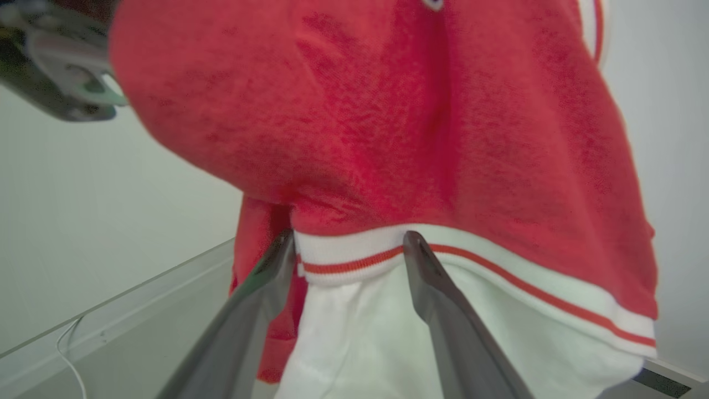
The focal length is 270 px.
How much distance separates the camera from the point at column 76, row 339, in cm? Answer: 44.0 cm.
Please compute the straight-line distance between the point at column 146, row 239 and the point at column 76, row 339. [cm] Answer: 20.1 cm.
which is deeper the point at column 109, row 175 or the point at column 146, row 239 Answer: The point at column 146, row 239.
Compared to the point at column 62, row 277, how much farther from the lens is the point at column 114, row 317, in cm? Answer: 8.2 cm.
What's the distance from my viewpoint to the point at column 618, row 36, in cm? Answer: 37.3 cm.
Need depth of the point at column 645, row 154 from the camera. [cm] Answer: 40.2 cm.
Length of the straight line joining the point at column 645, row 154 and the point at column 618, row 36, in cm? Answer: 18.3 cm.
